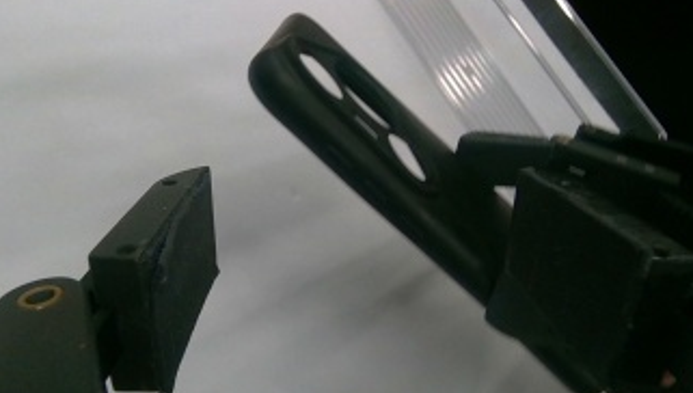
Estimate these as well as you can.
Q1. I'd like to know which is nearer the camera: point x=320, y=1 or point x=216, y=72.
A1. point x=216, y=72

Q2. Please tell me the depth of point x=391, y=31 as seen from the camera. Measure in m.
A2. 0.362

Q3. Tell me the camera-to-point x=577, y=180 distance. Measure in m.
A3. 0.201

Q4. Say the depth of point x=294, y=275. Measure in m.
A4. 0.227

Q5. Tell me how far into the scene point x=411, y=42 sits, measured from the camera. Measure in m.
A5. 0.370

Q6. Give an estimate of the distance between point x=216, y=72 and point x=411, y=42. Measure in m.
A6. 0.175

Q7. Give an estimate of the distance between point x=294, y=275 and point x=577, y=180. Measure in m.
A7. 0.132

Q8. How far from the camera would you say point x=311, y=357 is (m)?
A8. 0.213

